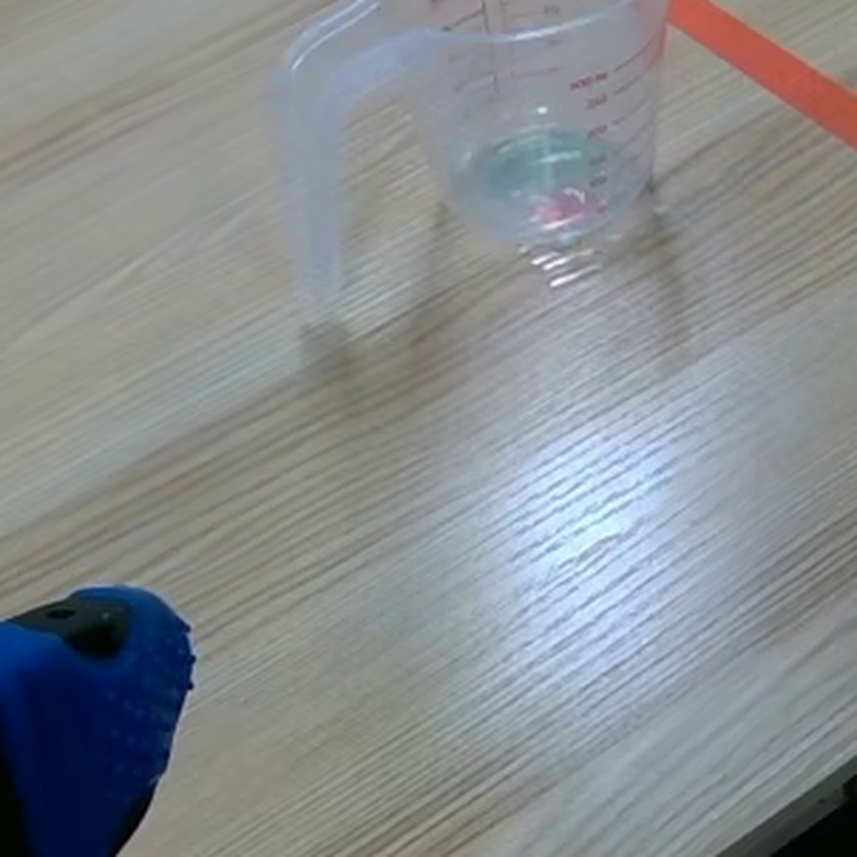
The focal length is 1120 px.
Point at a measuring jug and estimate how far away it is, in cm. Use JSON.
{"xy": [523, 61], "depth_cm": 30.5}
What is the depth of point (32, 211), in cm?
42.4
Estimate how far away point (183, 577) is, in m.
0.325
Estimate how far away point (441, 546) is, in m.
0.319
